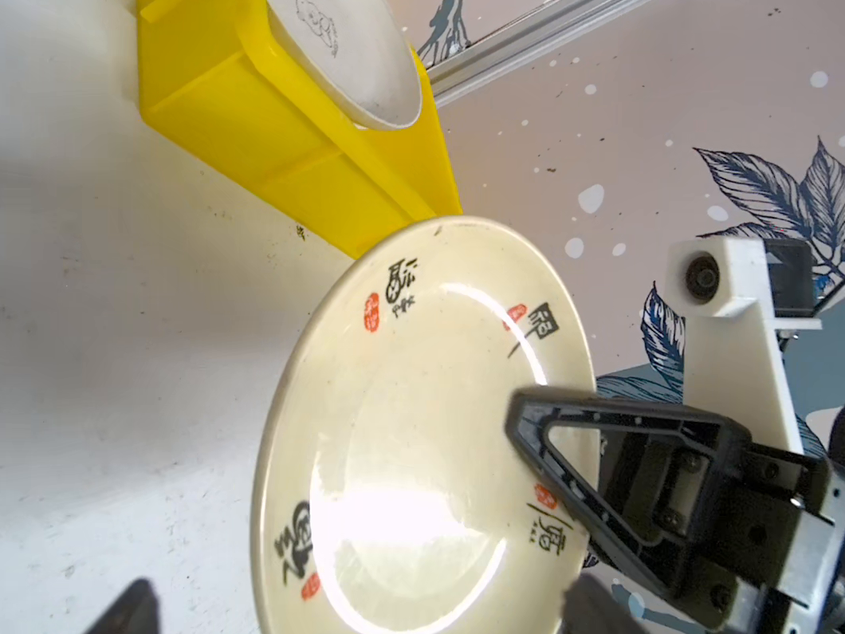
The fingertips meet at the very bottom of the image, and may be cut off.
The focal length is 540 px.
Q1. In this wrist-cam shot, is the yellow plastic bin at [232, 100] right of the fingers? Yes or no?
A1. No

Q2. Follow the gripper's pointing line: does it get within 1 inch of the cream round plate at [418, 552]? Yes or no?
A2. No

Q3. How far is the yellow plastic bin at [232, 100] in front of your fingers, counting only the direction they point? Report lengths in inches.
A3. Approx. 10.1 inches

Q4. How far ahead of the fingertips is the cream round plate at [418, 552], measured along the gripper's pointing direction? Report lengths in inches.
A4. Approx. 2.5 inches

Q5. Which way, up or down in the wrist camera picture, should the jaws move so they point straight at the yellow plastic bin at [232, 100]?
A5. Up

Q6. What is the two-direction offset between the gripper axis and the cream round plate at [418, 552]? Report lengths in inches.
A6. 0.8 inches right, 2.6 inches down

